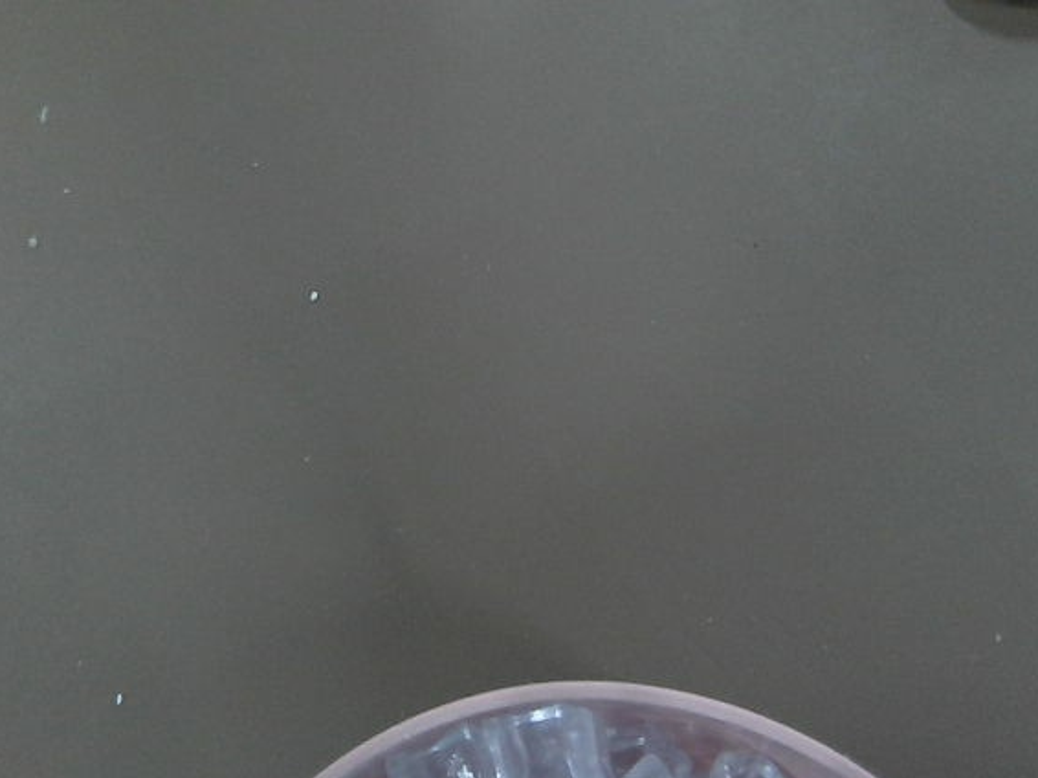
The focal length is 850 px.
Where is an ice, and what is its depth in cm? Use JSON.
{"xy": [545, 747], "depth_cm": 19.2}
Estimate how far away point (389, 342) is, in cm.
30.6
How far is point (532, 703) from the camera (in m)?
0.186
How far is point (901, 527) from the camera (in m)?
0.274
